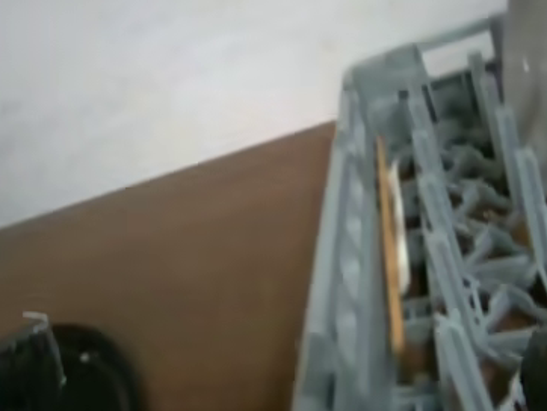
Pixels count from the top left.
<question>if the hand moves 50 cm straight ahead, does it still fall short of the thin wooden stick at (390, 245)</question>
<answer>Nope.</answer>
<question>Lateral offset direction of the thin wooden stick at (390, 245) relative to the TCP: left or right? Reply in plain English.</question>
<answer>I'm going with right.</answer>
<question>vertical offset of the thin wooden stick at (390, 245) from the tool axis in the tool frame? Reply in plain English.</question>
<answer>Shift 11.8 cm down.</answer>
